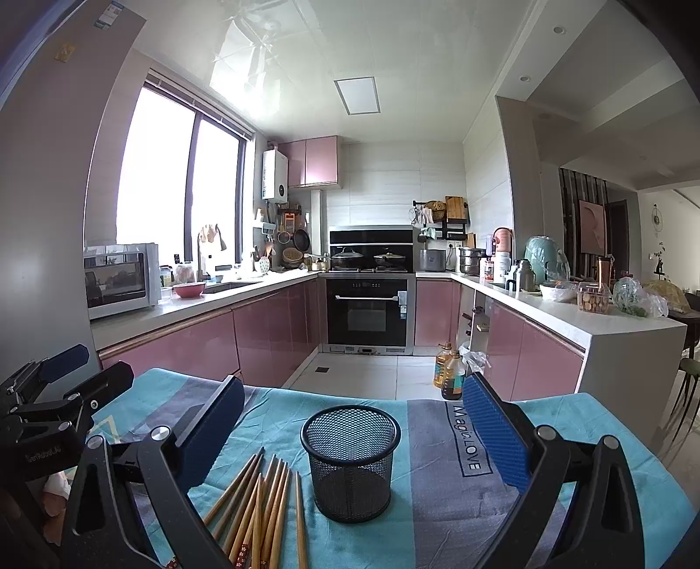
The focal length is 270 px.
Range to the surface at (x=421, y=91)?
The surface at (x=421, y=91) sits 156 cm from the camera.
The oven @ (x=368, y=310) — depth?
From where the picture was taken, the oven @ (x=368, y=310) is about 244 cm away.
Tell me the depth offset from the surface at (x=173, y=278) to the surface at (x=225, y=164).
Taking the surface at (x=173, y=278) as the reference, the surface at (x=225, y=164) is farther away by 61 cm.
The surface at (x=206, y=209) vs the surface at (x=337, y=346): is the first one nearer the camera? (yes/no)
yes
